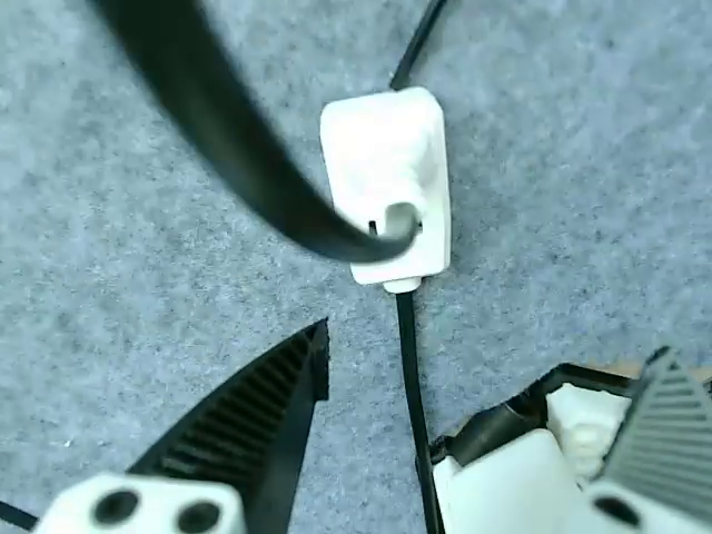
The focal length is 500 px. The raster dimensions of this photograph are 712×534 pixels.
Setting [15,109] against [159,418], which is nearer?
[15,109]

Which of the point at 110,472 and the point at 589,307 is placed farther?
the point at 110,472

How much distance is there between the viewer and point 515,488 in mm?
157

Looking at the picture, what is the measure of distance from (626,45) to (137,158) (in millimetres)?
134

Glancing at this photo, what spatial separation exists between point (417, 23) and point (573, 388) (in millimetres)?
137

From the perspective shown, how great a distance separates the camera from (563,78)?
134 millimetres

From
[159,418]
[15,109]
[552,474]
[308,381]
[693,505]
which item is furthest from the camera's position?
[159,418]

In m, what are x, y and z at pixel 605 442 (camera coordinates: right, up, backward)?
(0.089, -0.063, -0.179)

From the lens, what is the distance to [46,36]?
125mm

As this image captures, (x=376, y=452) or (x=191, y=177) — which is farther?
(x=376, y=452)

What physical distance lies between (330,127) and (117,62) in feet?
0.19

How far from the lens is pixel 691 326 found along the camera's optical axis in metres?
0.17

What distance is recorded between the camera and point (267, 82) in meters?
0.13

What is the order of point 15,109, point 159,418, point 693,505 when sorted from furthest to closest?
point 159,418, point 15,109, point 693,505

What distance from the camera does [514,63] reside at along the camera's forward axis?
13.2cm

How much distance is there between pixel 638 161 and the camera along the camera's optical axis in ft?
0.48

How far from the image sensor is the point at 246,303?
0.17m

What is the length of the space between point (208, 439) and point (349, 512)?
152mm

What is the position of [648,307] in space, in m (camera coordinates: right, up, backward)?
(0.098, -0.014, -0.170)

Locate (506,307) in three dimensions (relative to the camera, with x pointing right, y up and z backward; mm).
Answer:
(50, -14, -168)

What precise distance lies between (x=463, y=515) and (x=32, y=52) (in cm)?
18.1

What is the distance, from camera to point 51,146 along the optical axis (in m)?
0.14

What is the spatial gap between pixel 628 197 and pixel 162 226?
0.14 m
